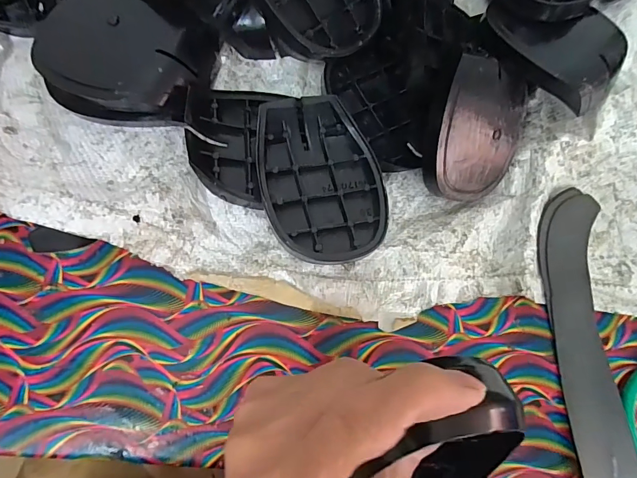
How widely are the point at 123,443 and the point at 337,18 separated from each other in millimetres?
330

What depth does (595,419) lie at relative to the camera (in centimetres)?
28.5

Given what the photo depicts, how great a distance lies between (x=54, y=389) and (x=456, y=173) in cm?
32.8

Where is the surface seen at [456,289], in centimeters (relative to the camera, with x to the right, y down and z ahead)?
(10.8, 3.9, 30.3)

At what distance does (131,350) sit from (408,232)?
0.732 feet

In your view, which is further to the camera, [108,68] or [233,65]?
[233,65]

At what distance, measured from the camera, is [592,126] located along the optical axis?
0.34m

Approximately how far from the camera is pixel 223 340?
11.12 inches

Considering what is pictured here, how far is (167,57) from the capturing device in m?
0.29

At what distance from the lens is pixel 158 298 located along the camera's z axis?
285 mm

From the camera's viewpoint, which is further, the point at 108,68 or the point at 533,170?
the point at 533,170

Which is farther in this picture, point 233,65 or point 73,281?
point 233,65

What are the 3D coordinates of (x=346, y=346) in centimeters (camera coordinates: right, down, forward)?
(2.1, 8.0, 29.0)

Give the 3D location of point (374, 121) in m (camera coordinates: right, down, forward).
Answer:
(0.047, -0.099, 0.328)

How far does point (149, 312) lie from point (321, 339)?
0.415 feet

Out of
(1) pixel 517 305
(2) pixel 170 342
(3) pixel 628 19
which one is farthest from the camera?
(3) pixel 628 19

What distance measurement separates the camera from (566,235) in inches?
12.72

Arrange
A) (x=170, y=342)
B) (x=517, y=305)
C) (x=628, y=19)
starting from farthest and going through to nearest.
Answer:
(x=628, y=19) → (x=517, y=305) → (x=170, y=342)

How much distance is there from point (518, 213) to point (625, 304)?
0.11 m

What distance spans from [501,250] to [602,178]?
0.419 feet

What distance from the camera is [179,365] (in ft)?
0.90

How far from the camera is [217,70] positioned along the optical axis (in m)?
0.33

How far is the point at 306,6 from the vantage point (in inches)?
10.57
